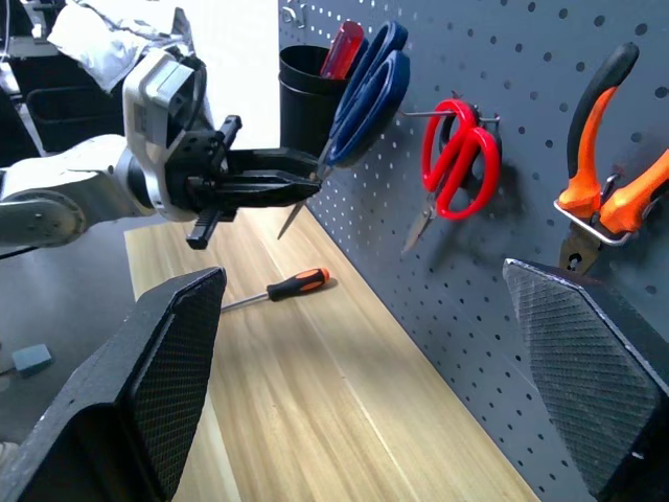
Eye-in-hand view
**I want to know how far the point at (x=396, y=472) is from the camera.**
0.361 meters

**Which one is more distant from the lens: the red-handled scissors at pixel (x=458, y=159) or the thin orange-and-black-handled screwdriver at pixel (x=274, y=291)?**
the thin orange-and-black-handled screwdriver

**How far would I have to move to get from the red-handled scissors at pixel (x=458, y=159) to the point at (x=502, y=480) in a straight line?**
0.279 meters

**the depth at the point at (x=622, y=238)?**
0.224 meters

